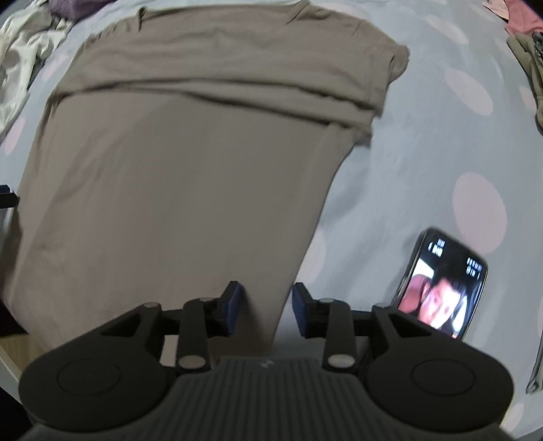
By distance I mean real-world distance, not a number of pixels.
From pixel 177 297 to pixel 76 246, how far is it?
0.120 metres

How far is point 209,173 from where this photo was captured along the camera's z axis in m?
0.189

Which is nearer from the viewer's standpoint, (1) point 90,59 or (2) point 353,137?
(2) point 353,137

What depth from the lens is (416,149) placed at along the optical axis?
0.182 m

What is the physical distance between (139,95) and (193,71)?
6.2cm

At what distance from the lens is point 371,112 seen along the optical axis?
185 millimetres

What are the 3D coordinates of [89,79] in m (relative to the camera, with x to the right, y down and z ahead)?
(-0.230, -0.194, 0.228)

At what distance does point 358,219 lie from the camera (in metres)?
0.175

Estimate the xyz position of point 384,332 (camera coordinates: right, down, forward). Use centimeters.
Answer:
(3.7, 3.3, 7.0)

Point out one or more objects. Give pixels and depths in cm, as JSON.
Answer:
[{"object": "phone", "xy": [441, 288], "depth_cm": 15.1}]

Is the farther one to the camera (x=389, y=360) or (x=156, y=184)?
(x=156, y=184)

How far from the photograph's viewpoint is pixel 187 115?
0.202m

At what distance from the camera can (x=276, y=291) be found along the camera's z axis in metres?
0.166

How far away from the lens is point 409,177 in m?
0.178

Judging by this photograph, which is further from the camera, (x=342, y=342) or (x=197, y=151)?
(x=197, y=151)

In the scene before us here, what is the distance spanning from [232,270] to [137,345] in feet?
0.368

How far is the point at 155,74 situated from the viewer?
214mm

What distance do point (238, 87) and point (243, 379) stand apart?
22.0 centimetres
